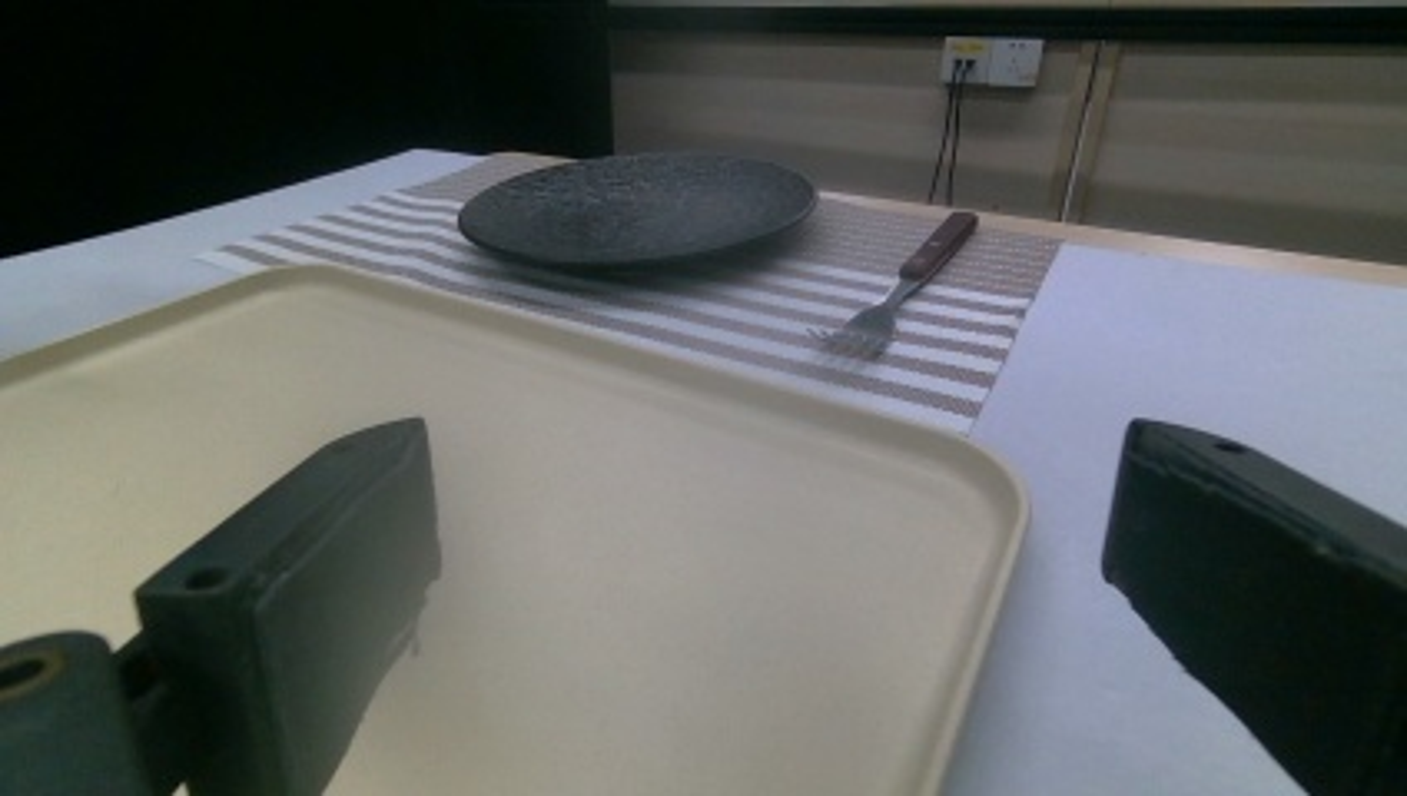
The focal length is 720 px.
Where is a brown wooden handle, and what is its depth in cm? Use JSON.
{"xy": [950, 237], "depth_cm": 38.8}
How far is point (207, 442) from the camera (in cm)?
25.5
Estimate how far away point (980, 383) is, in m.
0.28
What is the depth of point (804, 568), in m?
0.19
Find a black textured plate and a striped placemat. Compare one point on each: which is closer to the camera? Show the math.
Black textured plate: pixel (628, 210), depth ~ 44.4 cm
Striped placemat: pixel (731, 310), depth ~ 33.8 cm
Depths: 33.8 < 44.4
Answer: striped placemat
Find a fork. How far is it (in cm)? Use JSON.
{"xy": [861, 339], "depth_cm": 30.7}
